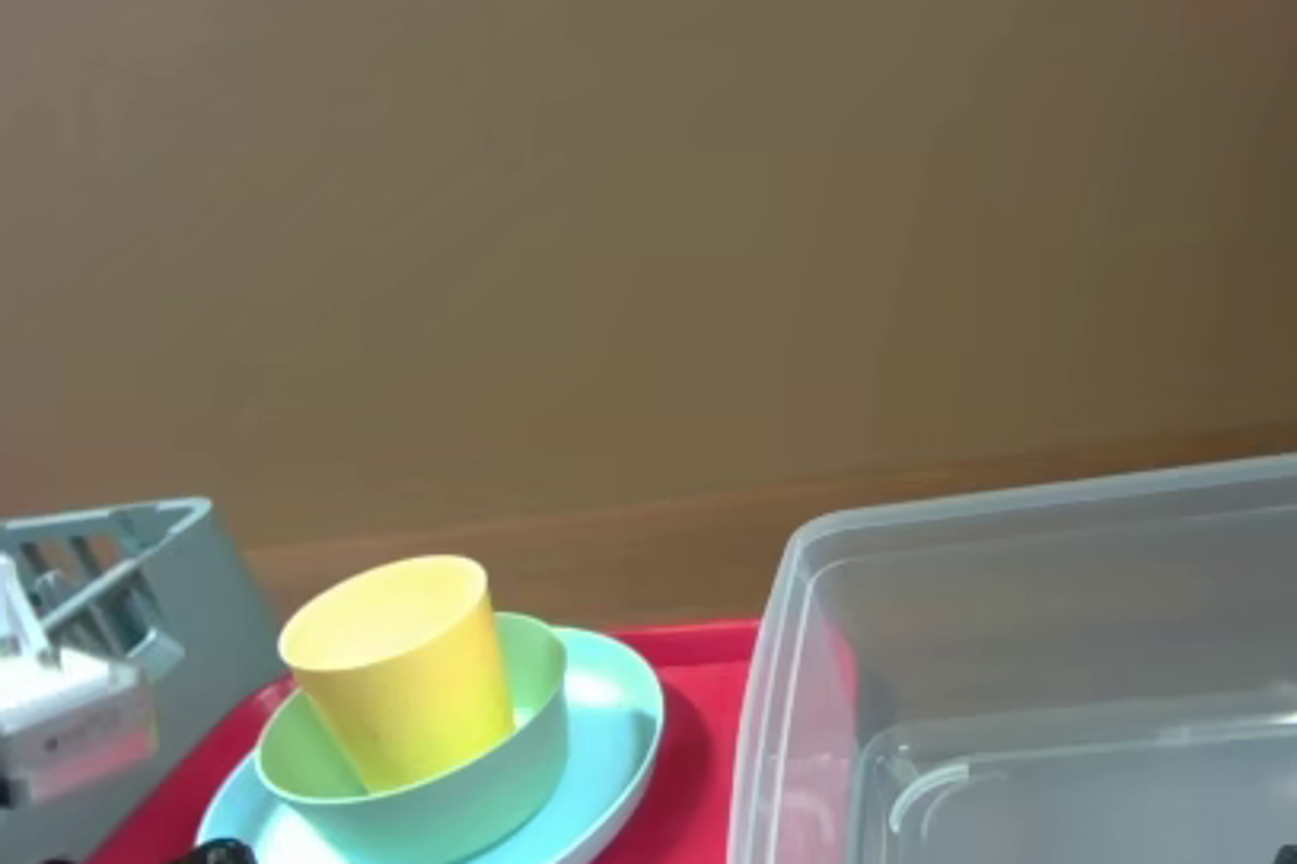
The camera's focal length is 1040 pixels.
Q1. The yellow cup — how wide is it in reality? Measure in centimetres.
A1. About 6.4 centimeters

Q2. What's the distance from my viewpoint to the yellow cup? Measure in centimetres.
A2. About 33.8 centimeters

